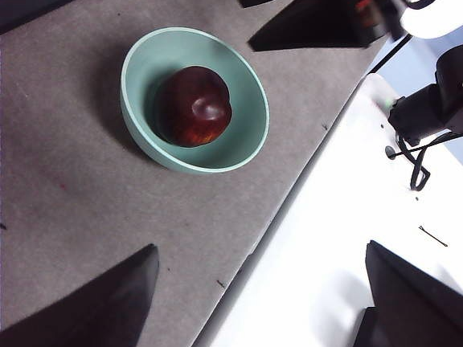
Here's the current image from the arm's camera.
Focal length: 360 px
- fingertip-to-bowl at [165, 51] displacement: left 8.3 centimeters, up 5.3 centimeters, forward 21.4 centimeters
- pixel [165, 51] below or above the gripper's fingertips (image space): above
